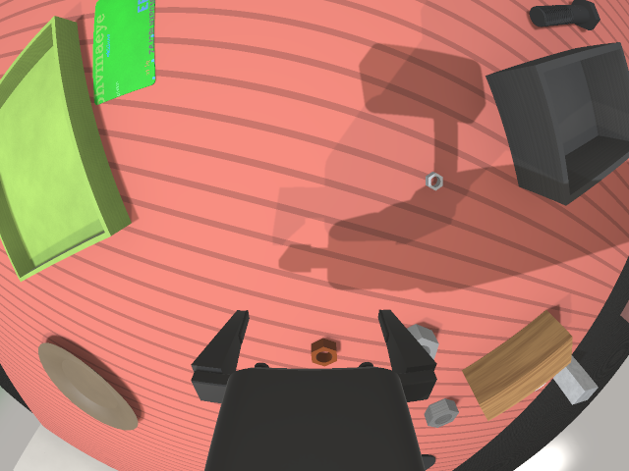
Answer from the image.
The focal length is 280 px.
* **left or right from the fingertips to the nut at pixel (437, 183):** right
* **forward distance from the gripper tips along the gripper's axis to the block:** 12mm
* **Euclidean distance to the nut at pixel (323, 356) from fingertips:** 88mm
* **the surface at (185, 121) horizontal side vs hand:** left
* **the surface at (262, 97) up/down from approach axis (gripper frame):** 107mm up
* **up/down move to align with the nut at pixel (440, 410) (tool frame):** 167mm down
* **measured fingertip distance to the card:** 205mm
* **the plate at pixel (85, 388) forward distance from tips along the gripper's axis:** 39mm
